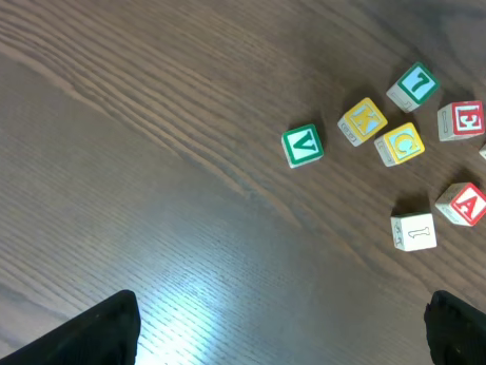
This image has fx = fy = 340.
Looking at the picture, what's the actual width of the cube? 3.9 centimetres.
the depth at the cube? 30.6 centimetres.
